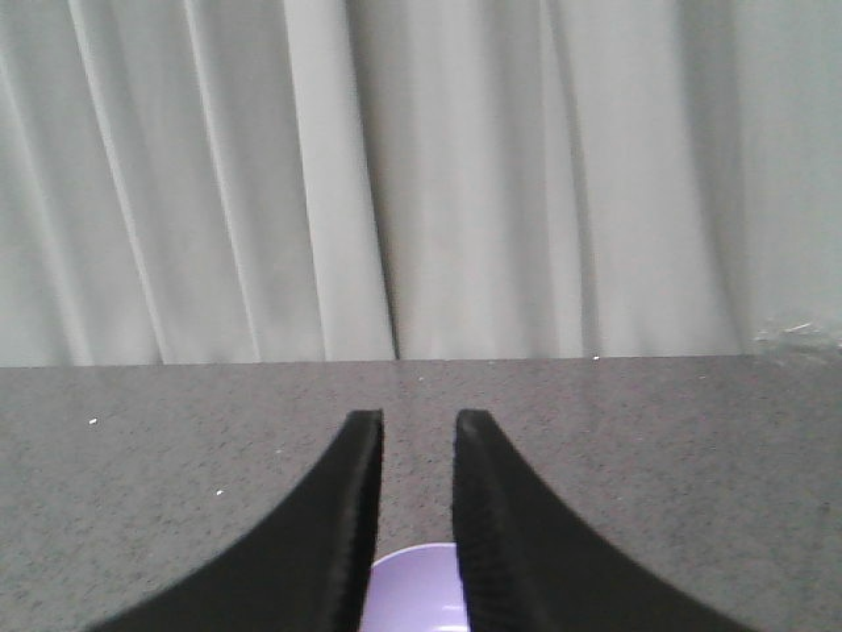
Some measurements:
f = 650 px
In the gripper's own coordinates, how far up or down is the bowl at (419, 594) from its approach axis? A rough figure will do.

down 27 cm

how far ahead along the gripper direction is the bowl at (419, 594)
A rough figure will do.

~24 cm

